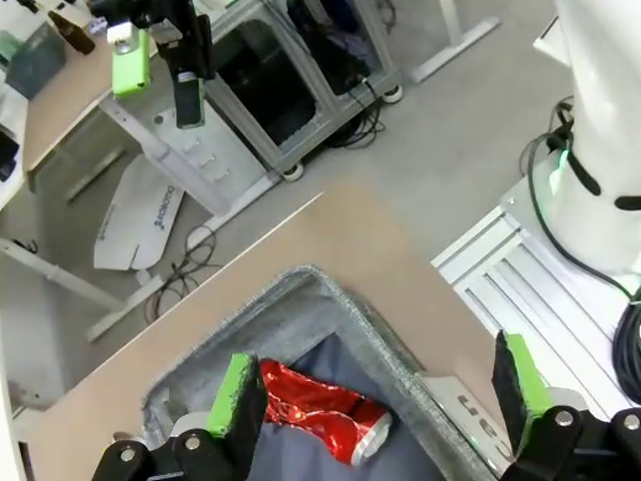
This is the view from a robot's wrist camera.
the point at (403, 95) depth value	1.610 meters.
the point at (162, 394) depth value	0.393 meters.
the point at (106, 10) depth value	0.225 meters.
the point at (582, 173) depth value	0.368 meters.
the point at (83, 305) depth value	1.801 meters.
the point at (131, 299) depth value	1.671 meters.
